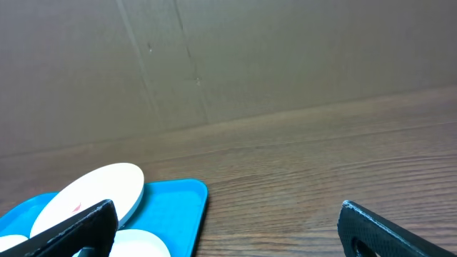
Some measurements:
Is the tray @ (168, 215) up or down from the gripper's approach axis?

down

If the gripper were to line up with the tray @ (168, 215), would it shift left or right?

left

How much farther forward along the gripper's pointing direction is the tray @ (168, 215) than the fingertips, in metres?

roughly 0.199 metres

